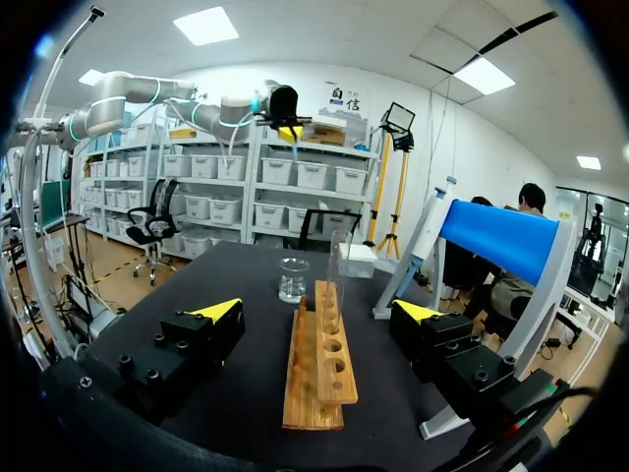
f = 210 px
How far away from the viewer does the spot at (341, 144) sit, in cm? 188.1
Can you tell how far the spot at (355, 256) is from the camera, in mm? 590
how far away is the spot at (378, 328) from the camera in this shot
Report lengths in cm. 36.4
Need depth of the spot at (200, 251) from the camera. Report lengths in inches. 76.1
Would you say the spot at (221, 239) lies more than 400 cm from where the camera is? no
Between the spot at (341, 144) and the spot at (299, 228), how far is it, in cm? 91.2
